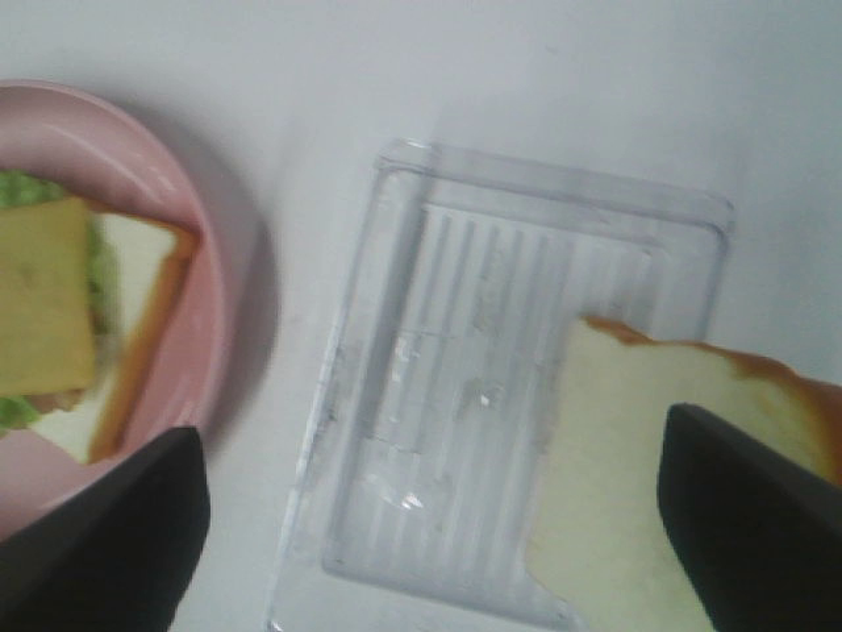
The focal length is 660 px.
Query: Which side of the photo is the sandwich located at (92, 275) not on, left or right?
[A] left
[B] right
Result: B
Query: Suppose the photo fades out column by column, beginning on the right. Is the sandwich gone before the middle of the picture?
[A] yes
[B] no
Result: B
